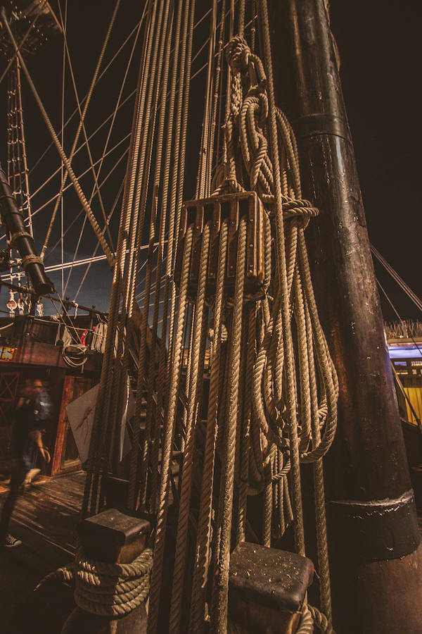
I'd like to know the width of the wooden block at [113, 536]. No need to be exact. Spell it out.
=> Two hundred forty-two millimetres
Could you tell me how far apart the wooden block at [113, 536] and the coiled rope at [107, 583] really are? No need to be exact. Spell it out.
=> One hundred forty-one millimetres
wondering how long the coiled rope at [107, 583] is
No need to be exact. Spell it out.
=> Three hundred seventy-six millimetres
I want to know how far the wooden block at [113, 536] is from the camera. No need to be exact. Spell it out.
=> One thousand one hundred seventy-six millimetres
